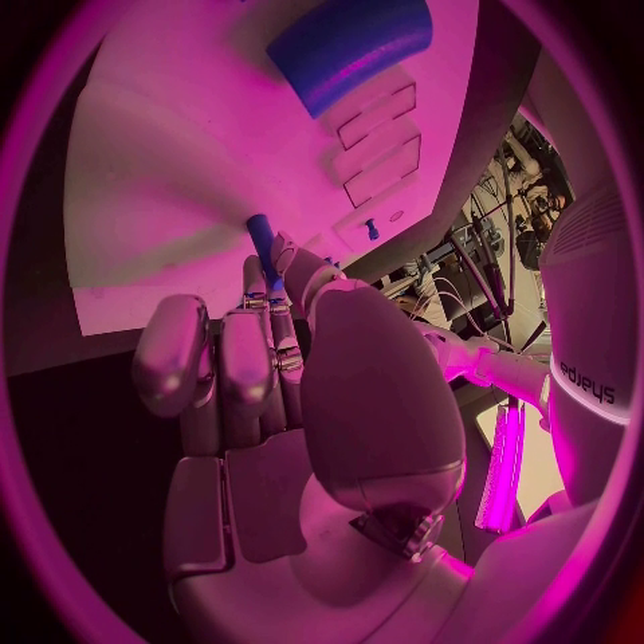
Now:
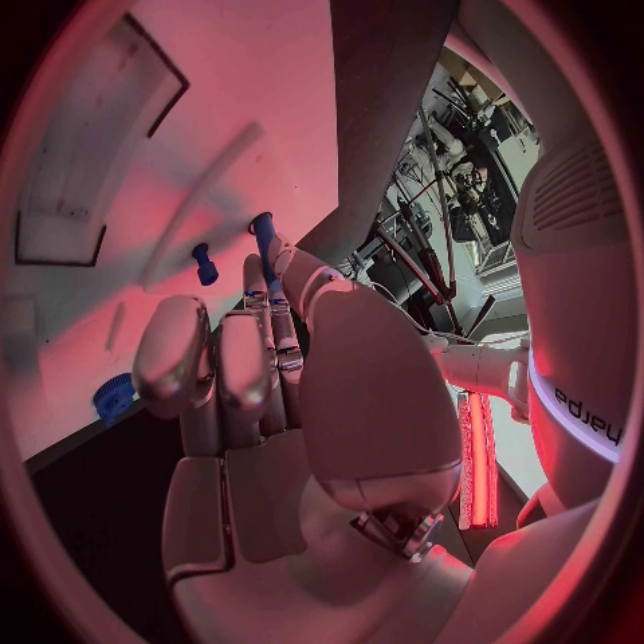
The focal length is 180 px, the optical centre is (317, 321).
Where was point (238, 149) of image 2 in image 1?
[406, 181]
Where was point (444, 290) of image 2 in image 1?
[503, 306]
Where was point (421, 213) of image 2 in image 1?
[492, 230]
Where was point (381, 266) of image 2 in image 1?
[448, 273]
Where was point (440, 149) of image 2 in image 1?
[517, 166]
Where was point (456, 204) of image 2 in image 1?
[529, 228]
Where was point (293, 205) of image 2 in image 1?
[411, 210]
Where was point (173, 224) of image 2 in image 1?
[369, 204]
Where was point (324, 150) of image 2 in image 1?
[435, 184]
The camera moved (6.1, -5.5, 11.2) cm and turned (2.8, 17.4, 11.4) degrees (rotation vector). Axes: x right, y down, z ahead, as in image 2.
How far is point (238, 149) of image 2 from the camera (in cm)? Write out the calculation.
Match in image 1: (406, 181)
Lens distortion: too large to triangulate
Estimated depth: about 7.1 cm
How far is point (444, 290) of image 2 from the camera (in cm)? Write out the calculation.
Match in image 1: (503, 306)
Lens distortion: too large to triangulate
Estimated depth: about 57.9 cm
